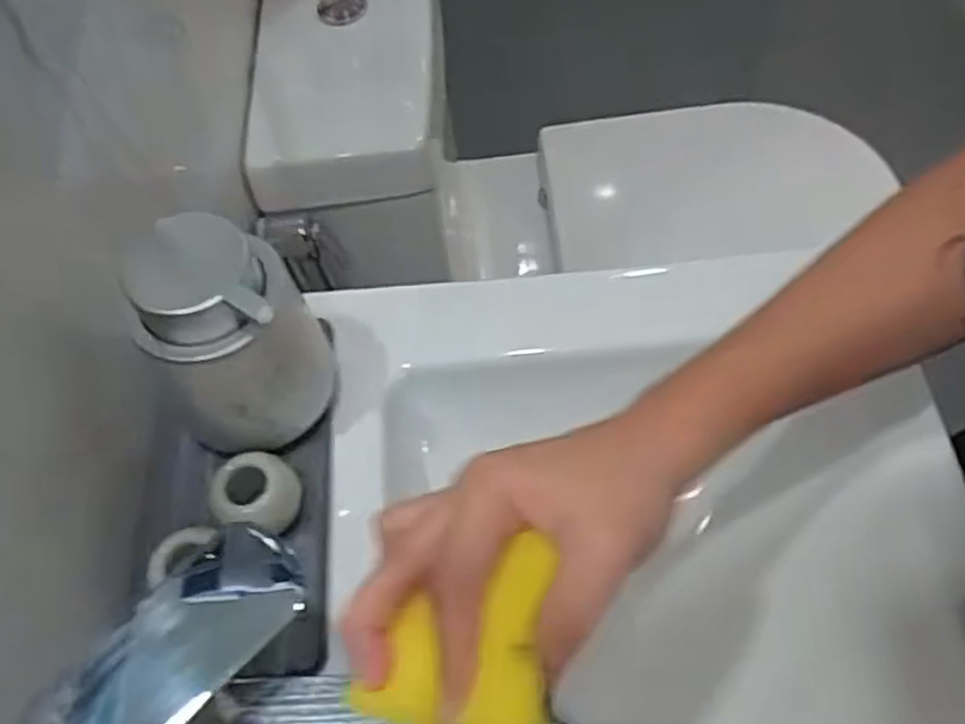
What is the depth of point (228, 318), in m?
0.382
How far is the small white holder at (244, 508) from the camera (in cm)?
42.2
